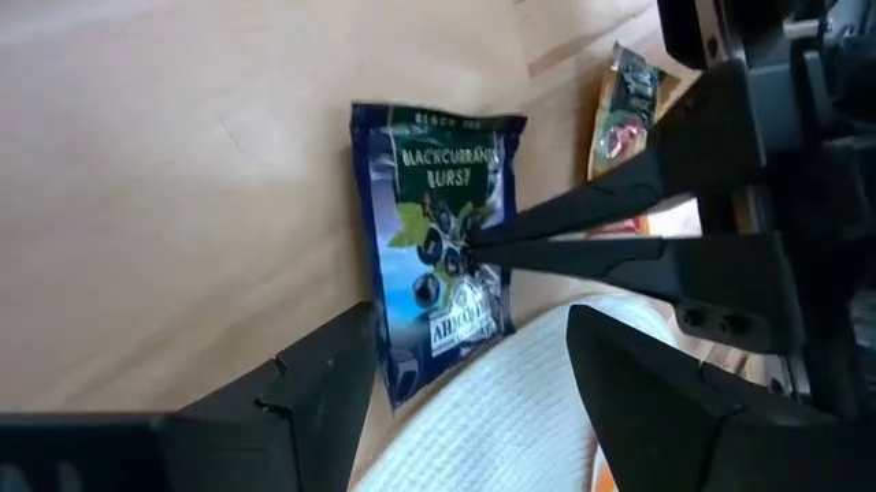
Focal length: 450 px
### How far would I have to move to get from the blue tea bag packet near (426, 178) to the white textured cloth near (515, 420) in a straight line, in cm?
Estimated: 10.3cm.

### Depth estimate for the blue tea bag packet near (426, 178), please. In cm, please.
It's about 11.7cm away.

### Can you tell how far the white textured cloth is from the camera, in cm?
16.8cm.

